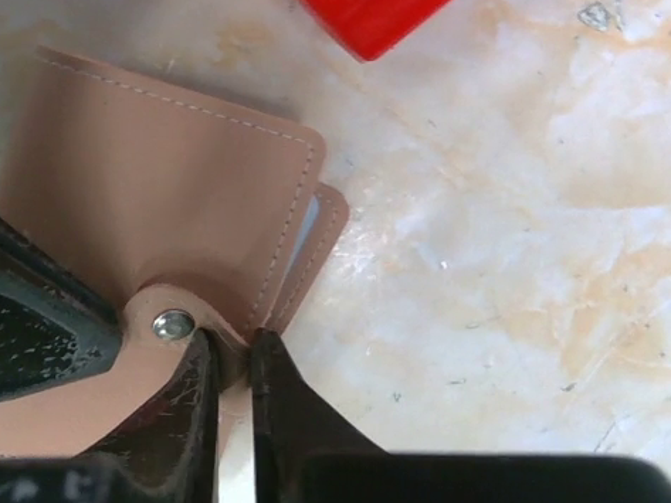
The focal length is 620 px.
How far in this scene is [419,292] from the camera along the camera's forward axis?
0.171 metres

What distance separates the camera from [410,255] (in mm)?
167

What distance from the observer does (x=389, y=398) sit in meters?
0.179

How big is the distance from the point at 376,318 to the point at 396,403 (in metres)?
0.028

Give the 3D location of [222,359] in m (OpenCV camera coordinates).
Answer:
(-0.023, 0.021, 0.119)

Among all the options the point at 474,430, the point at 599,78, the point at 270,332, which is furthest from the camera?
the point at 474,430

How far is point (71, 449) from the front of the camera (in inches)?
6.17

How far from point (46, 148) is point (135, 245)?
0.029 metres

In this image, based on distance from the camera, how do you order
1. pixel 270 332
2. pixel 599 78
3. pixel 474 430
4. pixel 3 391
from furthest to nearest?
pixel 474 430 > pixel 599 78 > pixel 270 332 > pixel 3 391

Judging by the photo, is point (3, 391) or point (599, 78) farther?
point (599, 78)

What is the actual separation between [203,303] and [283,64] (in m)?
0.061

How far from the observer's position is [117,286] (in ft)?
0.458

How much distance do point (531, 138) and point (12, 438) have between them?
157 millimetres

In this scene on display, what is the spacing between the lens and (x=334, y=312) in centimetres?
16.9

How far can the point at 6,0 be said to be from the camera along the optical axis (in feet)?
0.441

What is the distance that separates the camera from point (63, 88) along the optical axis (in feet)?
0.418

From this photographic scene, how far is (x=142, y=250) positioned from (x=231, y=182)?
0.086 ft

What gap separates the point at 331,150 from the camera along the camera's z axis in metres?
0.156

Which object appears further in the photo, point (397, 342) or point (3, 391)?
point (397, 342)

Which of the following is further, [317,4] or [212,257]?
[212,257]

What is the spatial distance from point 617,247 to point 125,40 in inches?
5.48

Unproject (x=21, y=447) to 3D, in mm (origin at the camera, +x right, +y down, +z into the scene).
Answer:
(-84, 53, 155)

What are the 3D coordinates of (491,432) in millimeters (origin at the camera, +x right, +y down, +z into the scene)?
(45, 54, 187)
